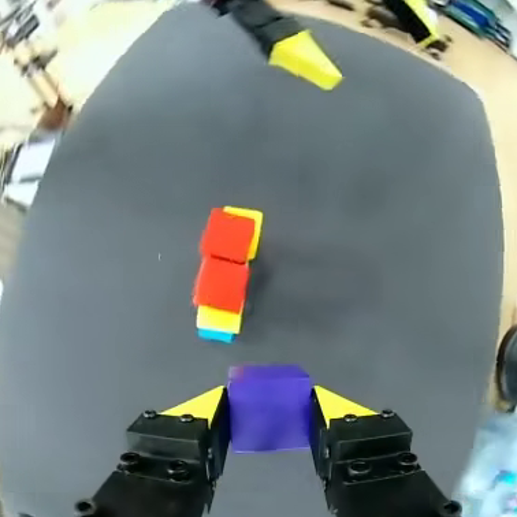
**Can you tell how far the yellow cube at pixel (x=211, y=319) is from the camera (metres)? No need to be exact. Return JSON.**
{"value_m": 0.20}

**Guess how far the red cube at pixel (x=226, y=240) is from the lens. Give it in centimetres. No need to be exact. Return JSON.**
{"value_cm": 18}

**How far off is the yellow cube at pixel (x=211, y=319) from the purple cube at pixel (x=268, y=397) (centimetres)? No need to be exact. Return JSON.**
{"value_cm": 11}

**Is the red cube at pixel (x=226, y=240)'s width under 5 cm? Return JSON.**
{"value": true}

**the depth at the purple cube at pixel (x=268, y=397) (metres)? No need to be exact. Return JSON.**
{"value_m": 0.09}

